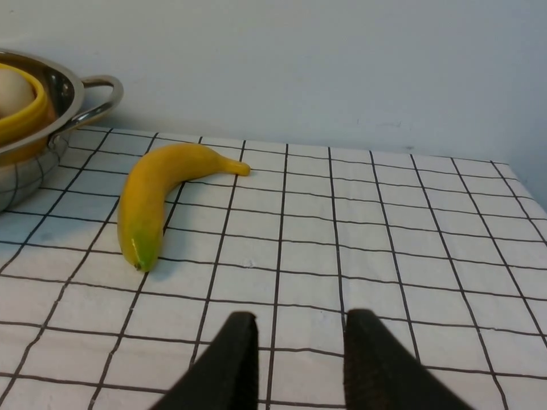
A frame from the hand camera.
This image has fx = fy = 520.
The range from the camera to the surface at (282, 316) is 35 centimetres.
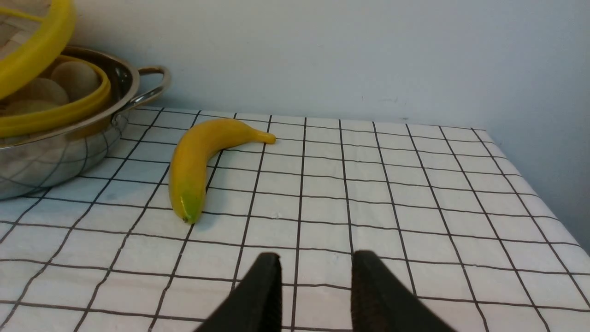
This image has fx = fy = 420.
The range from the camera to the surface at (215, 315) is 8 centimetres.
